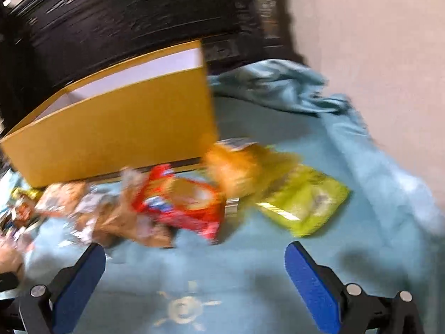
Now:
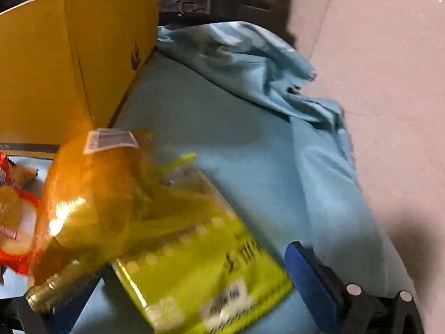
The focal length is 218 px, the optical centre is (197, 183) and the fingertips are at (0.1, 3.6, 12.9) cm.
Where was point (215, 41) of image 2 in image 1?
[254, 78]
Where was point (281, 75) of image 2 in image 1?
[305, 88]
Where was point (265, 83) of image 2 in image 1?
[296, 96]
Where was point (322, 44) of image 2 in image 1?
[323, 57]
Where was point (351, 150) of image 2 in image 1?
[360, 120]
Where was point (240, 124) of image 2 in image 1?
[291, 127]
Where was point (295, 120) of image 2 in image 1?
[322, 114]
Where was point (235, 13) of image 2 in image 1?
[257, 51]
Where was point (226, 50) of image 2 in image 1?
[263, 82]
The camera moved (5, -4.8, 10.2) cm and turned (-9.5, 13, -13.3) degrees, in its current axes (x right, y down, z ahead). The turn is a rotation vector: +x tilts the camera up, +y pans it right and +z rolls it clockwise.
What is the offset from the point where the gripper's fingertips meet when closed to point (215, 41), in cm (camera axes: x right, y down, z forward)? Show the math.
Same point in image 1: (254, 78)
Lens distortion: too large to triangulate
Depth by eye ≈ 23.0 cm
Right of the camera ≈ 2.2 cm
Down from the camera ≈ -17.6 cm
Offset = (right, down, depth) - fingertips = (2.2, -17.6, 23.0) - (0.1, 3.6, 12.9) = (2.1, -21.2, 10.1) cm
Would closing now pinch that exact spot? no
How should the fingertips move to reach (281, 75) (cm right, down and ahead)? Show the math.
Same point in image 1: (305, 88)
Lens distortion: too large to triangulate
Depth by eye ≈ 24.0 cm
Right of the camera ≈ 10.8 cm
Down from the camera ≈ -13.7 cm
Offset = (right, down, depth) - fingertips = (10.8, -13.7, 24.0) - (0.1, 3.6, 12.9) = (10.7, -17.3, 11.1) cm
Would closing now pinch that exact spot? no
